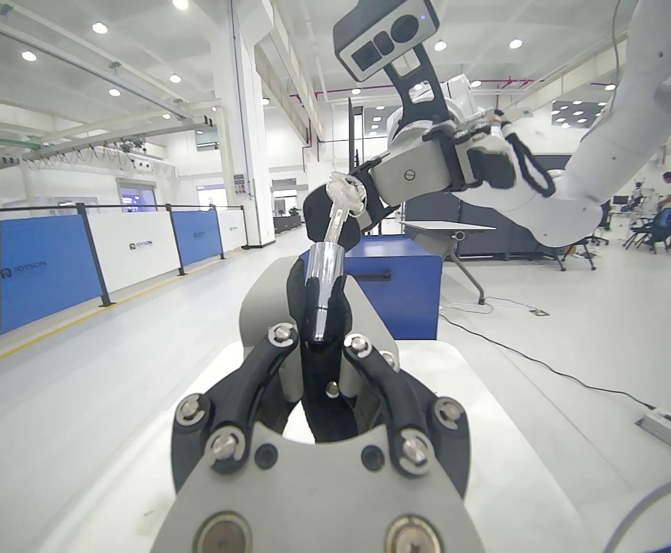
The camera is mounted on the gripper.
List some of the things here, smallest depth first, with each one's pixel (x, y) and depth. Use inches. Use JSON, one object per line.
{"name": "blue cabinet", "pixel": [400, 279], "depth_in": 26.9}
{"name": "white folding table", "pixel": [441, 239], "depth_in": 97.7}
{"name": "white barrier panel", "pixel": [133, 248], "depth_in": 131.2}
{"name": "blue barrier panel", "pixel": [197, 232], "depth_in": 186.0}
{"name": "white barrier panel", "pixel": [231, 222], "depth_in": 233.3}

